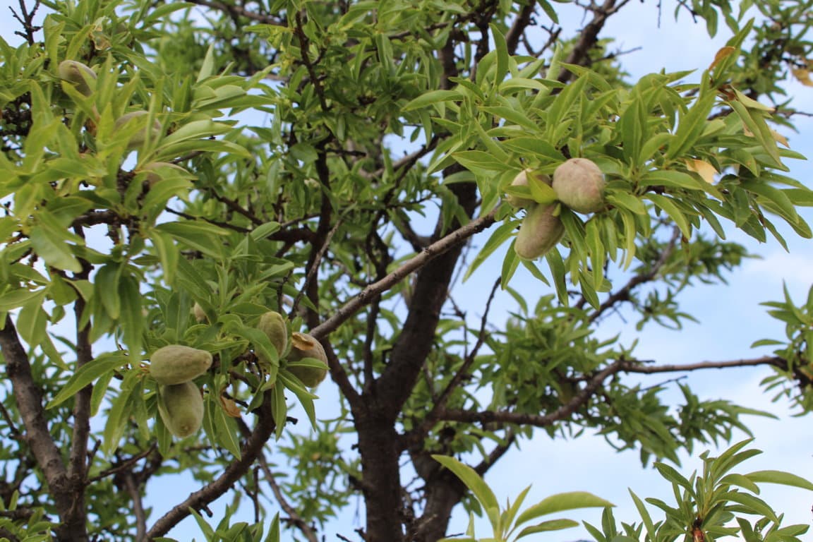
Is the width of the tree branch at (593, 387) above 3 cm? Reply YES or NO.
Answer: NO
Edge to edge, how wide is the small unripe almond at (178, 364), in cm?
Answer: about 2.2 cm
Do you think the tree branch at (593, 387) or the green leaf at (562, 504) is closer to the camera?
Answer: the green leaf
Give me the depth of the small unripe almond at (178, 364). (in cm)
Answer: about 67.7 cm
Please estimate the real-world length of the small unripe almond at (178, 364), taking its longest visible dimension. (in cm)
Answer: about 3.7 cm
